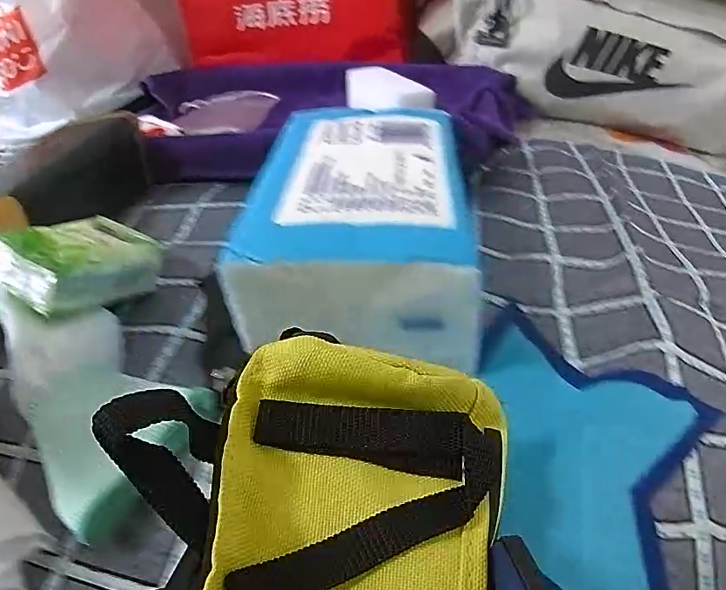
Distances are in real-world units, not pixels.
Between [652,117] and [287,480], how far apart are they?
0.482 m

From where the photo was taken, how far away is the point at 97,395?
0.183 m

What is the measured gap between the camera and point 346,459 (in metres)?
0.105

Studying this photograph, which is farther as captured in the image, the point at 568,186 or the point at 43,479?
the point at 568,186

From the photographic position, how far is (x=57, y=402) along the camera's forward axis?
174mm

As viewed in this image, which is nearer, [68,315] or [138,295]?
[68,315]

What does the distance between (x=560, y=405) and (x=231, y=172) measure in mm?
260

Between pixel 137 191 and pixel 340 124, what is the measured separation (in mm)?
166

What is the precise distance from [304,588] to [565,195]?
30.1 cm

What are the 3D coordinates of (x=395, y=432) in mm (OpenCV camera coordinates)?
(7, 28, 108)

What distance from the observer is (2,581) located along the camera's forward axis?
0.130 metres

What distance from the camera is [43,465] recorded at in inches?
6.89

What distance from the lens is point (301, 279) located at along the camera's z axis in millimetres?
179

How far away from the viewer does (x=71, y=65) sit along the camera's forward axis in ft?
1.519

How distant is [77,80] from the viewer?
478mm

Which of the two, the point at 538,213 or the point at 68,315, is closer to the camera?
the point at 68,315

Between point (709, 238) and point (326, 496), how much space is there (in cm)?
31.7

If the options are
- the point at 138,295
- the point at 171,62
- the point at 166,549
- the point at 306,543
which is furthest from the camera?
the point at 171,62

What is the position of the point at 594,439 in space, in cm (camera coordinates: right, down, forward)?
(8.1, 4.7, 16.9)

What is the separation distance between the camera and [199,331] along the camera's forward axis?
0.232m

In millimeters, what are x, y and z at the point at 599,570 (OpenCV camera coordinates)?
(71, 78, 132)

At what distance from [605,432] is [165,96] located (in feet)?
1.623

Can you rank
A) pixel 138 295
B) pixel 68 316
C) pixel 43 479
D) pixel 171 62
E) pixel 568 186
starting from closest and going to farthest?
1. pixel 43 479
2. pixel 68 316
3. pixel 138 295
4. pixel 568 186
5. pixel 171 62
